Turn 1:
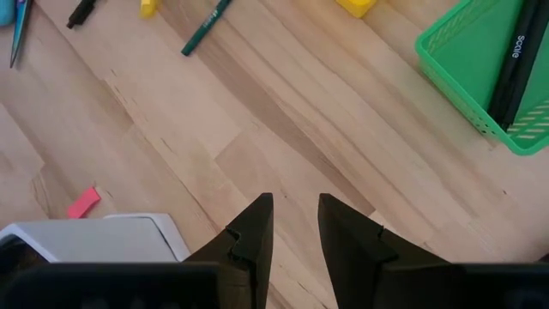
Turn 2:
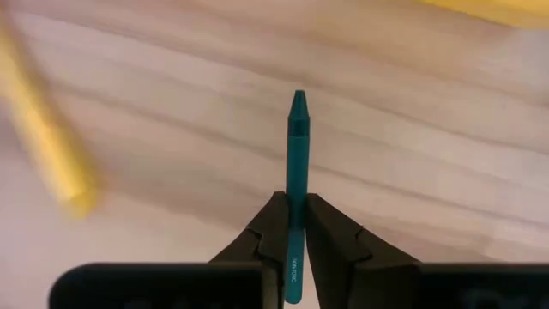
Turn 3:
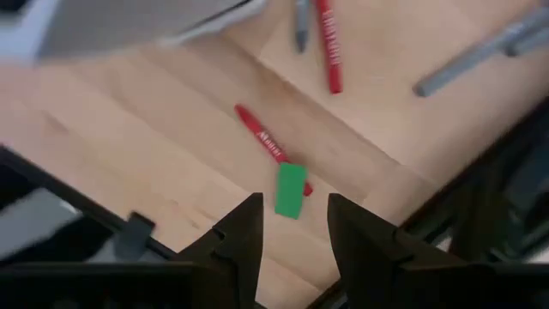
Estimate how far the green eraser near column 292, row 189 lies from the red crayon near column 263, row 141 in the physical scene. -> 0.042 metres
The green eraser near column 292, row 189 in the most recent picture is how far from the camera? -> 0.210 metres
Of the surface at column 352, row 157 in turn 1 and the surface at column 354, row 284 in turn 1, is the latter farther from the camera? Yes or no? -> No
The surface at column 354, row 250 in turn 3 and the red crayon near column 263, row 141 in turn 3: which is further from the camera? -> The red crayon near column 263, row 141 in turn 3
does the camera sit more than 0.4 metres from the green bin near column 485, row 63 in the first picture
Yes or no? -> No
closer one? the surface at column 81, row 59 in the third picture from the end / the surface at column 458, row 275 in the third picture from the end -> The surface at column 458, row 275 in the third picture from the end
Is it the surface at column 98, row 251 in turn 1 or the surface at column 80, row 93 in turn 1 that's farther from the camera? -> The surface at column 80, row 93 in turn 1
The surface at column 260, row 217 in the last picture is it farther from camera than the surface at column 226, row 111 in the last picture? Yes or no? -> No
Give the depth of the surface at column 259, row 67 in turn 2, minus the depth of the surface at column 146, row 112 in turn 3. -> -0.075 metres
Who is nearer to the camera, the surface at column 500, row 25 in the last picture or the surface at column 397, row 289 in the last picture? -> The surface at column 397, row 289 in the last picture
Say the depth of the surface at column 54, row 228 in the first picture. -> 0.215 metres
